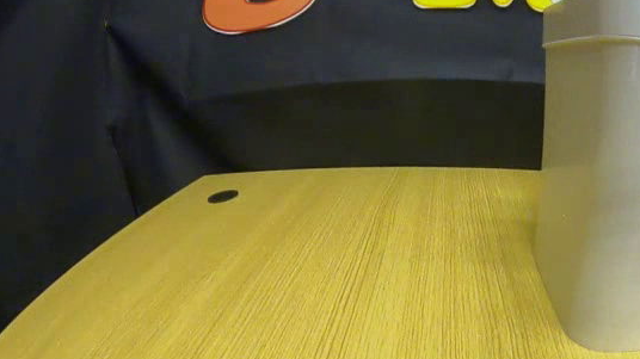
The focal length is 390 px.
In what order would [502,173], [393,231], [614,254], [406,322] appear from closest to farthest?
[614,254] < [406,322] < [393,231] < [502,173]

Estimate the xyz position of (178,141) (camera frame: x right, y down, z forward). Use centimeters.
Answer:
(-30.1, -10.4, 77.3)

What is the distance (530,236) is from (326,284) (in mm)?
238

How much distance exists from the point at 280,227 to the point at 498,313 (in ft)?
0.991

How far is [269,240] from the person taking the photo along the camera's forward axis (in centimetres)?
46.2

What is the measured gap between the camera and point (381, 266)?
1.212 ft

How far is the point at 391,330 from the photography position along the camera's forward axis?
269mm

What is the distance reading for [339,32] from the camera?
25.84 inches

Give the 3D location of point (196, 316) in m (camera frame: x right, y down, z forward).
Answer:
(-0.123, 0.134, 0.326)

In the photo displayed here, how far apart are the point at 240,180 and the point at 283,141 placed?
114mm

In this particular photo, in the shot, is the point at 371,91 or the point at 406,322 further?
the point at 371,91

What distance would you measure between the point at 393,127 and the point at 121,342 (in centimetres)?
55.9

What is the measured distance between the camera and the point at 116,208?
77.8 cm

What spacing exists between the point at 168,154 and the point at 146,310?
0.501 meters

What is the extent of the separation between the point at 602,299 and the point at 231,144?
2.284 ft

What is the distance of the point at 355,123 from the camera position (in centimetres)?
69.0

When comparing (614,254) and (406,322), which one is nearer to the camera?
(614,254)

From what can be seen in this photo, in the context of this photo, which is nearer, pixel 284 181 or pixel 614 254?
pixel 614 254

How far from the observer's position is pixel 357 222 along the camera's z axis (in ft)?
1.561

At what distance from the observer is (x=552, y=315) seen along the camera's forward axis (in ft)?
0.810

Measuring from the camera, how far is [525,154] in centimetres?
60.8

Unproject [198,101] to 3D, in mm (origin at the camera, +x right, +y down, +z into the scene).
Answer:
(-249, -185, 737)

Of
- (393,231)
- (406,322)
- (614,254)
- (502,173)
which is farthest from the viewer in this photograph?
(502,173)
